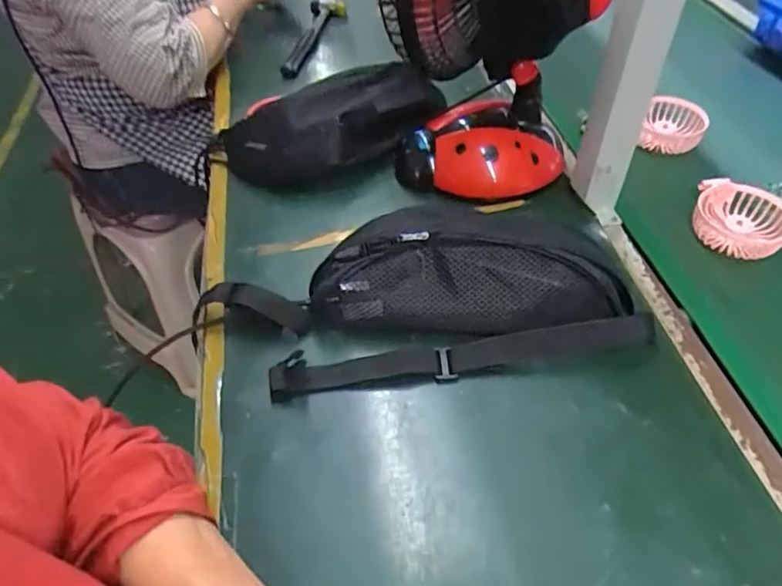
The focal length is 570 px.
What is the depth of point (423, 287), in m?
0.467
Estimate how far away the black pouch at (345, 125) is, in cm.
68.9
